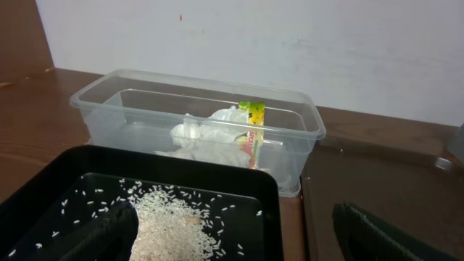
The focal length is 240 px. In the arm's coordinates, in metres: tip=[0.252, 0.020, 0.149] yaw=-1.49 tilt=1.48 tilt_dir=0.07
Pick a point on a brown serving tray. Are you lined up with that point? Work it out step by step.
Brown serving tray: pixel (403, 184)
Where the gripper would land if lowered straight down: below the picture
Error right in the picture ≈ 0.297 m
Error up in the picture ≈ 0.216 m
Picture right, in the arm's axes = (cos(yaw), sin(yaw)) = (cos(-1.49), sin(-1.49)) = (0.081, -0.997)
Picture up, in the arm's axes = (-sin(yaw), cos(yaw)) = (0.997, 0.081)
Move = error right × picture right + error up × picture up = 0.297 × (0.081, -0.997) + 0.216 × (0.997, 0.081) = (0.239, -0.279) m
Goal = tip + move = (0.252, 0.020) + (0.239, -0.279) = (0.491, -0.259) m
Length of the move = √(0.239² + (-0.279)²) = 0.367 m
Lined up (within 0.02 m)? 0.367 ≥ 0.02, so no
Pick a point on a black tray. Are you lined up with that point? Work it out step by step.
Black tray: pixel (90, 167)
Where the gripper would land if lowered straight down: below the picture
Error right in the picture ≈ -0.177 m
Error up in the picture ≈ 0.182 m
Picture right, in the arm's axes = (cos(yaw), sin(yaw)) = (cos(-1.49), sin(-1.49)) = (0.081, -0.997)
Picture up, in the arm's axes = (-sin(yaw), cos(yaw)) = (0.997, 0.081)
Move = error right × picture right + error up × picture up = -0.177 × (0.081, -0.997) + 0.182 × (0.997, 0.081) = (0.167, 0.191) m
Goal = tip + move = (0.252, 0.020) + (0.167, 0.191) = (0.419, 0.211) m
Length of the move = √(0.167² + 0.191²) = 0.254 m
Lined up (within 0.02 m)? 0.254 ≥ 0.02, so no
